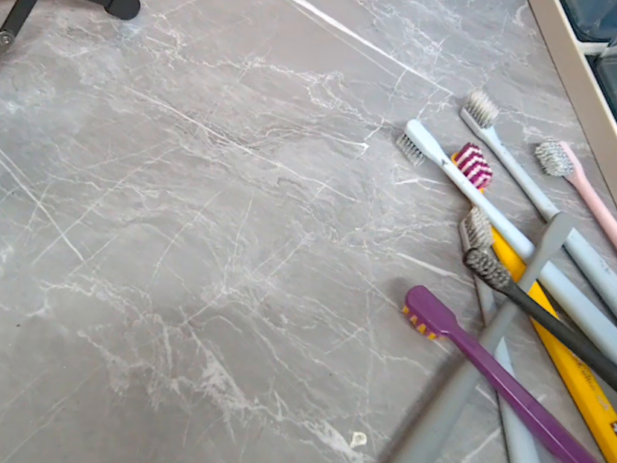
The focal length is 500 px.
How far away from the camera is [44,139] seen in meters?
0.275

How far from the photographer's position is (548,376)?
0.249 m

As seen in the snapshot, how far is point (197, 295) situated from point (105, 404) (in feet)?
0.207

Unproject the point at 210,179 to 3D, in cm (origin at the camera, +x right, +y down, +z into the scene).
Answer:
(-5.6, -2.7, 27.6)

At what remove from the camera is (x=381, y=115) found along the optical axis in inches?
12.23

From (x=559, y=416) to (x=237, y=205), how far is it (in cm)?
18.2

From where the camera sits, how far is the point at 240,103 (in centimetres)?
30.3

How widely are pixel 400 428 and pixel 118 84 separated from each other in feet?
0.787

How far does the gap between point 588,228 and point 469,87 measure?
0.105m

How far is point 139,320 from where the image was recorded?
236 mm

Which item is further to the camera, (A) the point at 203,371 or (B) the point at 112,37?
(B) the point at 112,37

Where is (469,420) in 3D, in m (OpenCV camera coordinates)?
(0.071, 0.081, 0.235)

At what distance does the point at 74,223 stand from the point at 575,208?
0.274 meters

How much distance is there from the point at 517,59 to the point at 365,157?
13.1cm

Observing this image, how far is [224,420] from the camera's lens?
8.68 inches

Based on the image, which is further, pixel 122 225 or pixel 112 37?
pixel 112 37

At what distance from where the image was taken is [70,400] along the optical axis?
0.215 metres

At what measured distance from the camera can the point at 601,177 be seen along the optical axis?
1.011 ft

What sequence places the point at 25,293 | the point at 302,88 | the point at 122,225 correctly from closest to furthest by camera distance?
the point at 25,293
the point at 122,225
the point at 302,88

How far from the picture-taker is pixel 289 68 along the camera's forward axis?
0.319 m

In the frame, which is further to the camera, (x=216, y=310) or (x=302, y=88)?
(x=302, y=88)

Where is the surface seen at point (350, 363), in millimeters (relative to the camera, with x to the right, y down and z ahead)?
(19, 59, 240)

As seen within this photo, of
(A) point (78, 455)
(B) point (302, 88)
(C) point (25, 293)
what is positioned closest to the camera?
(A) point (78, 455)
